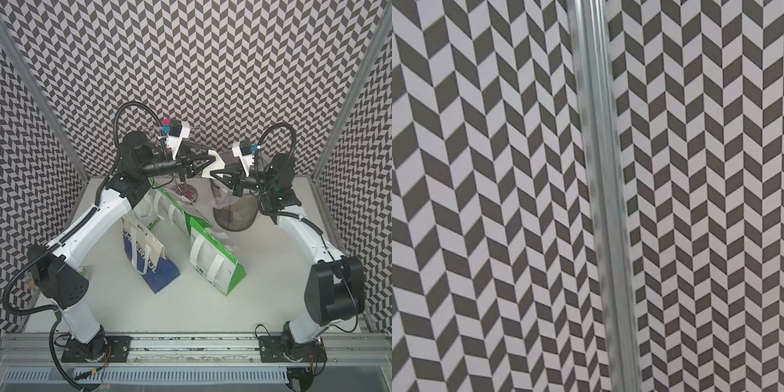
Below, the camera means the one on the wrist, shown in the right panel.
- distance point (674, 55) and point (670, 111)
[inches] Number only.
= 2.3
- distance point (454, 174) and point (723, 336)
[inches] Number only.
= 14.3
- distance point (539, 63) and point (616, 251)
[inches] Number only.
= 8.7
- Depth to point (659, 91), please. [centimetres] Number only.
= 65.0
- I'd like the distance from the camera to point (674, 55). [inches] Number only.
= 24.9
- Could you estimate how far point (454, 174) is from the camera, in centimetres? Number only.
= 53.3
